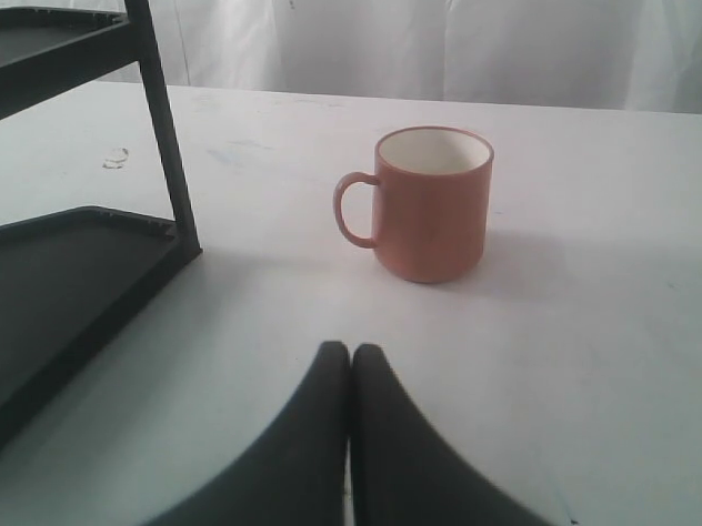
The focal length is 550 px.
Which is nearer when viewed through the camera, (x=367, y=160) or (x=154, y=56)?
(x=154, y=56)

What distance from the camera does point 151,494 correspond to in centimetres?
27.4

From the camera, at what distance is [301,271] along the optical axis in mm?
423

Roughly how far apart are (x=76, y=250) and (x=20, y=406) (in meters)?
0.15

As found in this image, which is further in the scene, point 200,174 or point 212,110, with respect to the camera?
point 212,110

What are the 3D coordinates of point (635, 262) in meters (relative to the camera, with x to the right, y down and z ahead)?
(0.216, -0.001, 0.420)

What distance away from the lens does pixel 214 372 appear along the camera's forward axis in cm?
33.9

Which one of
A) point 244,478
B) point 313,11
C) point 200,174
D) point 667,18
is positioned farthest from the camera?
point 313,11

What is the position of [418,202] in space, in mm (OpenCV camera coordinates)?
(44, -40, 360)

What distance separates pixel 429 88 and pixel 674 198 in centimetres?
39.7

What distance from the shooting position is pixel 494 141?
2.028ft

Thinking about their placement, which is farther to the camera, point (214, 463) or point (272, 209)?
point (272, 209)

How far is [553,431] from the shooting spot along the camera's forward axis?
11.71 inches

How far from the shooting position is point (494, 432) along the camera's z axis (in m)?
0.30

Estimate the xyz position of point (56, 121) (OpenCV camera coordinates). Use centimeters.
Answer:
(-38.3, -18.4, 70.9)

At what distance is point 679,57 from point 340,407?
782 millimetres

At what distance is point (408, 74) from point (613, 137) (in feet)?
1.00

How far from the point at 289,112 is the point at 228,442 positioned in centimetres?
51.4

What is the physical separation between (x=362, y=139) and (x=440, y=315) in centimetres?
32.1

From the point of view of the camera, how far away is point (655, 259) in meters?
0.42

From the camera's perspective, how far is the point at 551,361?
1.112 feet

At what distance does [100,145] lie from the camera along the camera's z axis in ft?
2.09

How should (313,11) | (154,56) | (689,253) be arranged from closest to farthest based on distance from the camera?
(154,56), (689,253), (313,11)
